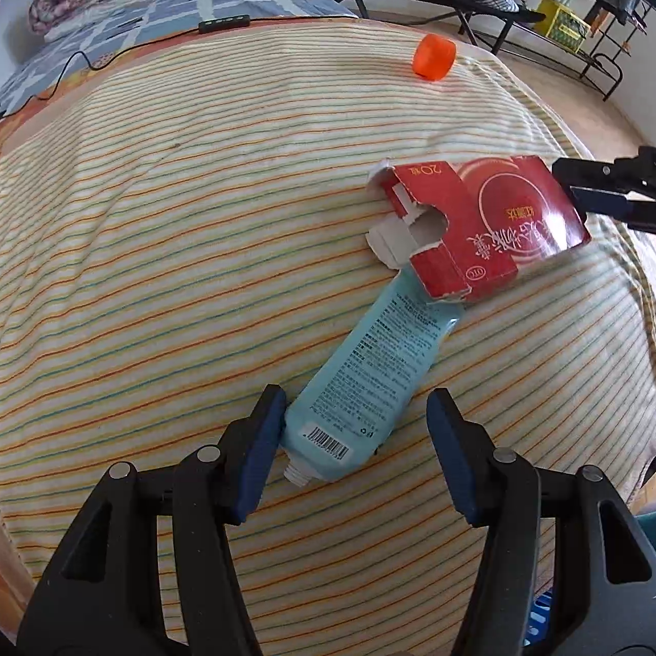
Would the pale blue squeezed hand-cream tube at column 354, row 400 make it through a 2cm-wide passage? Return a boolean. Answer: False
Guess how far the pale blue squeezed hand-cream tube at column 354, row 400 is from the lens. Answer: Around 112mm
